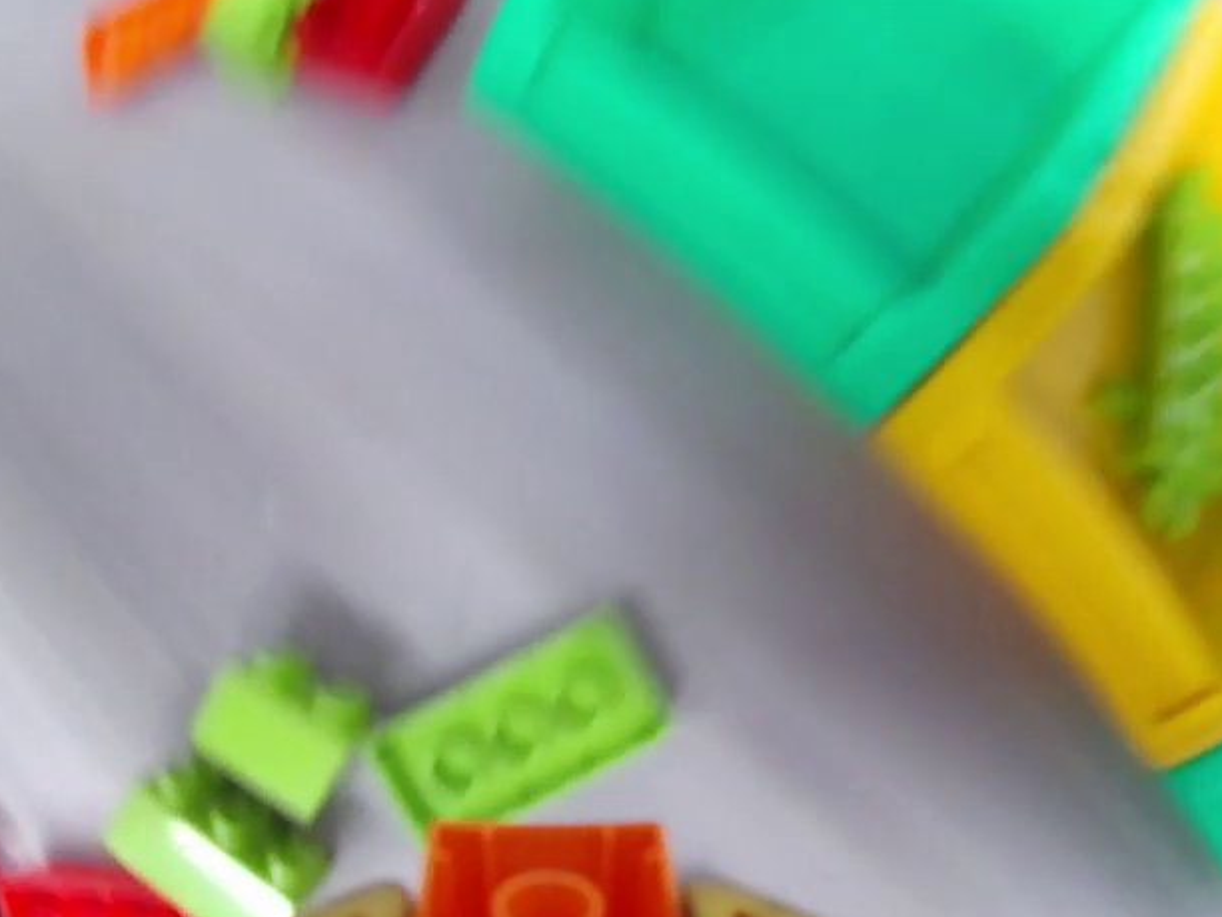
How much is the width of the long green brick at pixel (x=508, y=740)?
3.2 centimeters

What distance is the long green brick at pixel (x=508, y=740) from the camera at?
18.4 centimeters

